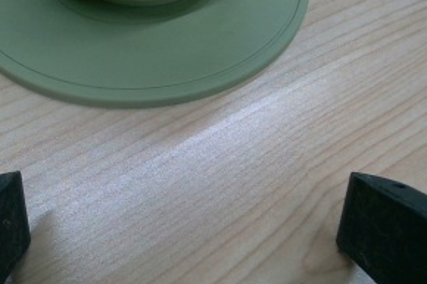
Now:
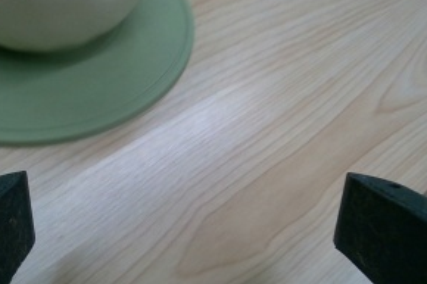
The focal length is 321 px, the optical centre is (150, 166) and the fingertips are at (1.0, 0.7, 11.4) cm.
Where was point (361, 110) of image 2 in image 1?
out of view
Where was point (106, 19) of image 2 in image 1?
out of view
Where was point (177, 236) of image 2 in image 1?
[301, 223]
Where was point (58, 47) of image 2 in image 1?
out of view
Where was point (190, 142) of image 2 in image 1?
[311, 113]
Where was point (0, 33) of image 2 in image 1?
out of view
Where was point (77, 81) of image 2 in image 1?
[176, 37]
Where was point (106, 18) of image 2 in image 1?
out of view
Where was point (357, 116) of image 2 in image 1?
out of view
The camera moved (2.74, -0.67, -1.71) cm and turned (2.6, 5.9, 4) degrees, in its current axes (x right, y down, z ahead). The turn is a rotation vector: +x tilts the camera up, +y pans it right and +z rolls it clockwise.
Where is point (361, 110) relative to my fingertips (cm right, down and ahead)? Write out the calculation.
In image 1: out of view, so can't triangulate
Depth ≈ 15.5 cm
Right of the camera = (x − centre x) × depth ÷ focal length = (361 − 150) × 15.5 ÷ 321 = 10.2 cm
Down from the camera = (y − centre y) × depth ÷ focal length = (110 − 166) × 15.5 ÷ 321 = -2.7 cm
From the fingertips = (right, down, depth) − fingertips = (10.2, -2.7, 15.5) − (1.0, 0.7, 11.4) = (9.2, -3.4, 4.1) cm
Between the fingers? no
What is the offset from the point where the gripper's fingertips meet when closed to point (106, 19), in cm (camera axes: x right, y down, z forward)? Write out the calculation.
In image 1: out of view, so can't triangulate
Depth ≈ 13.3 cm
Right of the camera = (x − centre x) × depth ÷ focal length = (106 − 150) × 13.3 ÷ 321 = -1.8 cm
Down from the camera = (y − centre y) × depth ÷ focal length = (19 − 166) × 13.3 ÷ 321 = -6.1 cm
From the fingertips = (right, down, depth) − fingertips = (-1.8, -6.1, 13.3) − (1.0, 0.7, 11.4) = (-2.8, -6.8, 1.9) cm
Between the fingers? no
